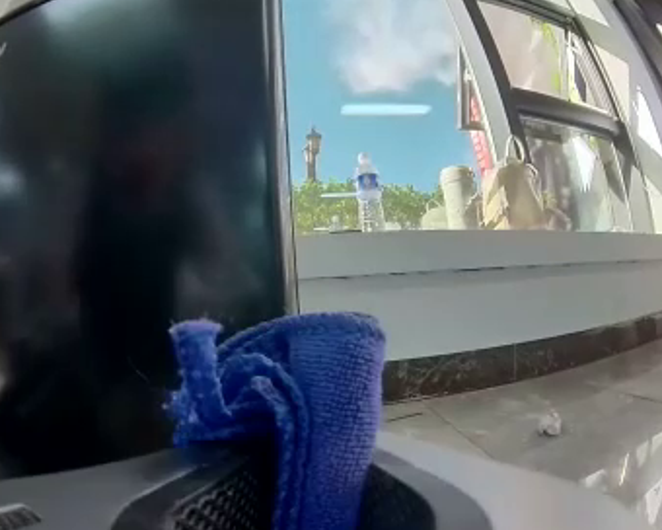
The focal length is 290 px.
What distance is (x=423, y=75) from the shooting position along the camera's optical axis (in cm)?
118.4

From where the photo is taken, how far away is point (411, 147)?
1.146 meters

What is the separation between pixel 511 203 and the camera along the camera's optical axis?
813mm

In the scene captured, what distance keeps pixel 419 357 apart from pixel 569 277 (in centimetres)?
52.9

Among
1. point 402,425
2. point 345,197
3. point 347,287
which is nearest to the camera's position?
point 402,425

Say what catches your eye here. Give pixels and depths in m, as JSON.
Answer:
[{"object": "low sill", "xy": [511, 258], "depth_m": 0.702}]

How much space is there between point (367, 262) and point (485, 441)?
42.1 cm

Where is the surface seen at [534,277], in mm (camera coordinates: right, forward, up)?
(553, 720, -29)

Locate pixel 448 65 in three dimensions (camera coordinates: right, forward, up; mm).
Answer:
(568, 1214, 944)

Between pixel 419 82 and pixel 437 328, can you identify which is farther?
pixel 419 82

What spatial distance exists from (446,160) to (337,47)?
2.215 ft

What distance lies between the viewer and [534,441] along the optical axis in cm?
39.0

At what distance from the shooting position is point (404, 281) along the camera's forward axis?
66.8 centimetres

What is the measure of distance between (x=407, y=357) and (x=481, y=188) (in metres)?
0.584

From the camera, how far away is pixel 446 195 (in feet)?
2.517

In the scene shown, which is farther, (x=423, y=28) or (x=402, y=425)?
(x=423, y=28)

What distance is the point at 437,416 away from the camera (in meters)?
0.552

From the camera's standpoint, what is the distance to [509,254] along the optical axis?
27.62 inches
